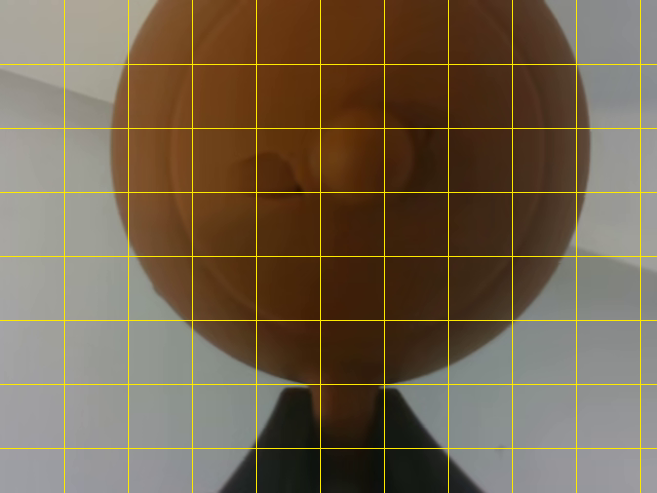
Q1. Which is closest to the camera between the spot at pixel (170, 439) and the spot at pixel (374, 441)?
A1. spot at pixel (374, 441)

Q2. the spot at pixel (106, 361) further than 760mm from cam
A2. No.

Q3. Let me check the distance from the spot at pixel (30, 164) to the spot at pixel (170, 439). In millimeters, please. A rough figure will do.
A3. 157

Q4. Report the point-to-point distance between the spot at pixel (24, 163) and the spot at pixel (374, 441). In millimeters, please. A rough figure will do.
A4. 277

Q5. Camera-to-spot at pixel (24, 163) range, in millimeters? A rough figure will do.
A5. 314

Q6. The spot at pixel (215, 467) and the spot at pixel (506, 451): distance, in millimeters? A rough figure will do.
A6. 149

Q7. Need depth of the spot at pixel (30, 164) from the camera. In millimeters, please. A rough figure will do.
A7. 314

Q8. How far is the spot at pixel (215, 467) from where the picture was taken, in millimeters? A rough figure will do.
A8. 323

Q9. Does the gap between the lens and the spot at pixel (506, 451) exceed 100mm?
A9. Yes.

